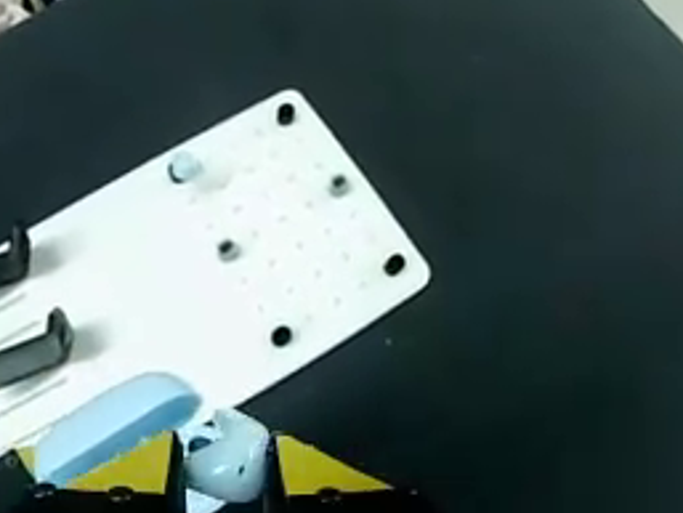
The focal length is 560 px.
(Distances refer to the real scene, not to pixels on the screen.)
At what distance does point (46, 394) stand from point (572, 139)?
40.6 cm

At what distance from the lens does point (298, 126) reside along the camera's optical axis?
1.190 feet

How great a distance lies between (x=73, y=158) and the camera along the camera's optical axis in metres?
0.34

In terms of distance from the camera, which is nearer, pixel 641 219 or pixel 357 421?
pixel 357 421

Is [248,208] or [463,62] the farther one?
[463,62]

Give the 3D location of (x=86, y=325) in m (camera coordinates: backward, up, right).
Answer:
(-0.304, -0.042, -0.148)

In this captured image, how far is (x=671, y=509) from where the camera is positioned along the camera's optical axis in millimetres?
331

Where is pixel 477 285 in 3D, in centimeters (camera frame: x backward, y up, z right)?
(-35.6, -1.9, 8.8)

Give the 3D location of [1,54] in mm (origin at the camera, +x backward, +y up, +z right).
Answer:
(-360, 160, -261)

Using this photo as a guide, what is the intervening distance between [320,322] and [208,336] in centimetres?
6.5

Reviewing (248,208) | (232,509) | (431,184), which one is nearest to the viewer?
(232,509)

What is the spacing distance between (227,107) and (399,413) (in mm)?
229

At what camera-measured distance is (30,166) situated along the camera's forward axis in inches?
13.19

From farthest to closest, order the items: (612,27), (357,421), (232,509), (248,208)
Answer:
(612,27)
(248,208)
(357,421)
(232,509)

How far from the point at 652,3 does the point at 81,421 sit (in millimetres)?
2072

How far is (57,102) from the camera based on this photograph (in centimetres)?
35.2

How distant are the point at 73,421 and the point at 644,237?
1.328 ft

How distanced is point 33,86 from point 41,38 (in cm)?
4.8

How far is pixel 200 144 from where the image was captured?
1.142 ft

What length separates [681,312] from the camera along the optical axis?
0.38 m

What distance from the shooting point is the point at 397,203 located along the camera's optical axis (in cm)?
36.4

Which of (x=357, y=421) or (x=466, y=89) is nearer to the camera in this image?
(x=357, y=421)

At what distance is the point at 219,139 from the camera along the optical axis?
1.152ft
